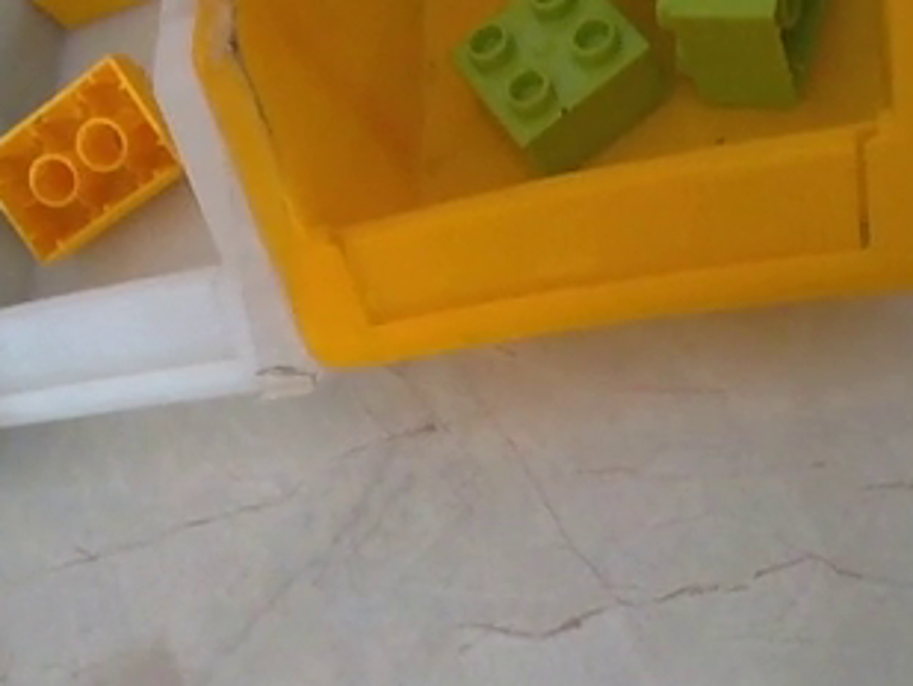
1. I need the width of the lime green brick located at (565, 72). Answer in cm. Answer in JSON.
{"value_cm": 3.1}
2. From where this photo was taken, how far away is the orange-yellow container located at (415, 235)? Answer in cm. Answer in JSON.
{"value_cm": 21.4}
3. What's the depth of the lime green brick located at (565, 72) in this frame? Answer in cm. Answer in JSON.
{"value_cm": 23.6}
